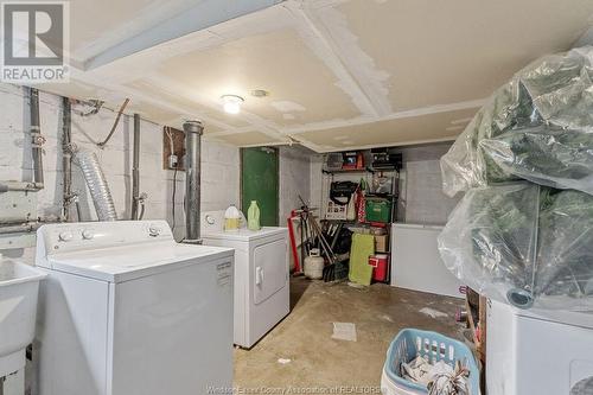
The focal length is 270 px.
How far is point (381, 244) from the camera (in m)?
4.125
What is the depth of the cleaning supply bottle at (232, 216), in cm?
279.3
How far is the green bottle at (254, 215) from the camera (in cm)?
279.7
